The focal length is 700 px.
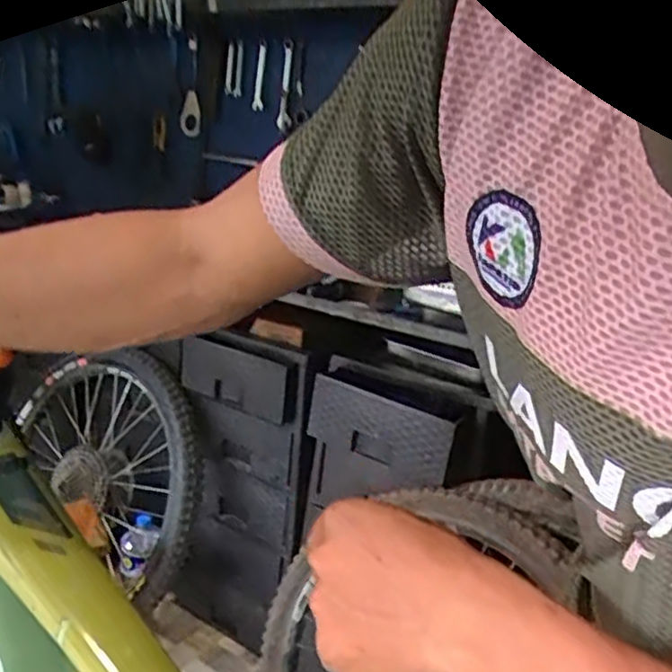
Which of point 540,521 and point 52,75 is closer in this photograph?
point 540,521

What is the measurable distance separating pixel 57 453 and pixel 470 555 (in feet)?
5.261

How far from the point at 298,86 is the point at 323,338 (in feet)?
2.274

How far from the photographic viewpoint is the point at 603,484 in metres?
0.279

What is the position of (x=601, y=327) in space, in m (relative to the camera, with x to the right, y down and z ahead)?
(0.089, -0.003, 0.234)

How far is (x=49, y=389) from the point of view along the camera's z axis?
1.735 meters

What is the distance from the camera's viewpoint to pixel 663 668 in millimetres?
283

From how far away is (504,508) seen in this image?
3.578 ft

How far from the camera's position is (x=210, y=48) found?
180.2cm

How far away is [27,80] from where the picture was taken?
219.1 cm

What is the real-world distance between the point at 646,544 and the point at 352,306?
1.022 meters

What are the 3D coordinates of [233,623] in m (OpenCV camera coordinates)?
(-0.241, 0.673, 1.635)

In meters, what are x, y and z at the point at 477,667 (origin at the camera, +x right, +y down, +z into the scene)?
(0.060, 0.142, 0.298)

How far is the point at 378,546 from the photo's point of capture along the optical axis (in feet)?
1.169

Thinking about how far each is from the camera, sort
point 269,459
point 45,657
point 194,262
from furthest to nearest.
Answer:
1. point 269,459
2. point 45,657
3. point 194,262

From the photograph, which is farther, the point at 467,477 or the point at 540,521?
the point at 467,477

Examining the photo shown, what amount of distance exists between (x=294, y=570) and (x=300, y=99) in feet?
3.568

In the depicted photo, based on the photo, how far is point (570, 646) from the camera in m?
0.293

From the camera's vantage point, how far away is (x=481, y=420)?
1200 mm

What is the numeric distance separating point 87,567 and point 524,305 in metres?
0.388

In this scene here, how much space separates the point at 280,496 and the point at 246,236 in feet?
3.759

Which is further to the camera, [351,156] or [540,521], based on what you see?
[540,521]

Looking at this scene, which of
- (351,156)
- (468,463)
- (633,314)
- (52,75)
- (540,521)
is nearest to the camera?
(633,314)
